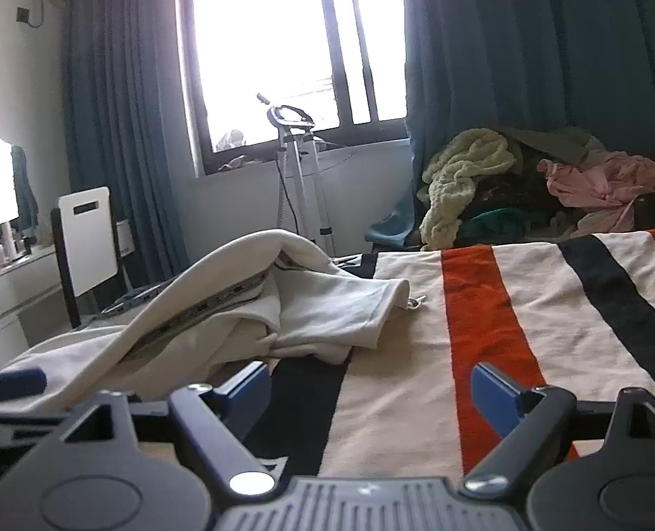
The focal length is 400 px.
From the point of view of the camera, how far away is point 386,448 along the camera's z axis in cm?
30.5

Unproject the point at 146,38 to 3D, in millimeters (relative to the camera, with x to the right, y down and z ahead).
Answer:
(-1004, -1211, 1753)

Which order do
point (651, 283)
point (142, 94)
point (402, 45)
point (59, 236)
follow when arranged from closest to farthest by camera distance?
point (651, 283) < point (59, 236) < point (402, 45) < point (142, 94)

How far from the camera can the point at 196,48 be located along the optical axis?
190.9cm

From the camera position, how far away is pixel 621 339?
36.3cm

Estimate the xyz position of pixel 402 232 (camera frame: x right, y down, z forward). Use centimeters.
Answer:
(29.7, -13.3, 159.1)

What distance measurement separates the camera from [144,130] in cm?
184.6

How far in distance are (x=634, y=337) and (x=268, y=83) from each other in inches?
79.50

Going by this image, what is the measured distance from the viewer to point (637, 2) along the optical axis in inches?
48.99

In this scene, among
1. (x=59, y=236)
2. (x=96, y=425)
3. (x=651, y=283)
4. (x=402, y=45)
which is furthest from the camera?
(x=402, y=45)

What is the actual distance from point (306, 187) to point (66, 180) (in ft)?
4.651

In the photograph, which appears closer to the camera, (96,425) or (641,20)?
(96,425)

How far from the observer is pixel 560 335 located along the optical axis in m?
0.404

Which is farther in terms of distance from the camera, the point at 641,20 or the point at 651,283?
the point at 641,20

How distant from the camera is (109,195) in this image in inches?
58.10

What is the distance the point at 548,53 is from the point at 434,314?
5.377 feet

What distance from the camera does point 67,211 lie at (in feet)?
3.995

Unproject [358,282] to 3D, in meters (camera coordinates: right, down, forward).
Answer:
(0.041, 0.022, 0.535)

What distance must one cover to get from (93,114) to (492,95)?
206.3 centimetres

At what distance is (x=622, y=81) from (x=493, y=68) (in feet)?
2.285

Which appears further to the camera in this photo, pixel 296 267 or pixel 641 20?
pixel 641 20

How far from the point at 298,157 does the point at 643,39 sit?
1.862 metres

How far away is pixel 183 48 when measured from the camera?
74.84 inches
